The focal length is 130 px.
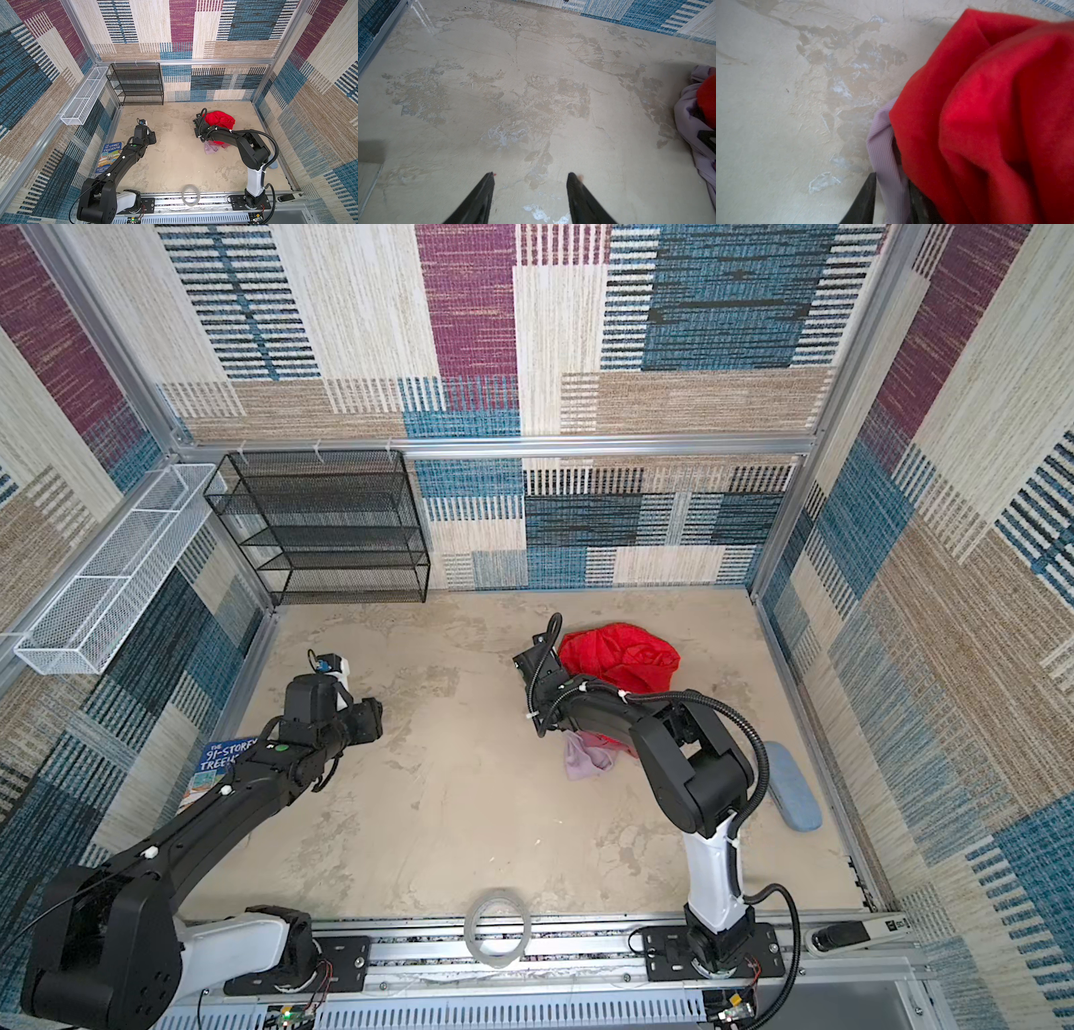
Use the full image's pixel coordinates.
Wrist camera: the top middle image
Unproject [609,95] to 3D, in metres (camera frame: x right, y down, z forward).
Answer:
(0.177, -0.027, 0.281)

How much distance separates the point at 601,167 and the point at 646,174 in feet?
0.288

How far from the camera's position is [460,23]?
0.293 meters

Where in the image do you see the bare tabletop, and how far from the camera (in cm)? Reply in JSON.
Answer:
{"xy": [532, 97], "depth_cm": 25.2}

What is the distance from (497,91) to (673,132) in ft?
1.250

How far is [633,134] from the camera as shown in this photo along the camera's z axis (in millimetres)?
255

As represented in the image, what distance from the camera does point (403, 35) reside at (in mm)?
260

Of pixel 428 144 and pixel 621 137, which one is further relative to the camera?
pixel 621 137

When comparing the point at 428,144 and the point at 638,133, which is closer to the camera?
the point at 428,144

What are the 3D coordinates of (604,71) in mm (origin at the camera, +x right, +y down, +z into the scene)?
(180, -84, 305)

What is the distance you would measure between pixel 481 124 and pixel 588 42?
1.076 feet

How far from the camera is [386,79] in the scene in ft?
0.729

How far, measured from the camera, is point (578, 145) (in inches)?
9.07

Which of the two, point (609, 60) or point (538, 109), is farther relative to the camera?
point (609, 60)

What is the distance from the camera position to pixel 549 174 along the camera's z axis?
20.6cm

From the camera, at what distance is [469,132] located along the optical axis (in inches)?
8.30

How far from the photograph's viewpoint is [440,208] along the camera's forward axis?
0.559ft

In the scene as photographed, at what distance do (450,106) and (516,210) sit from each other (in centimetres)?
19.0
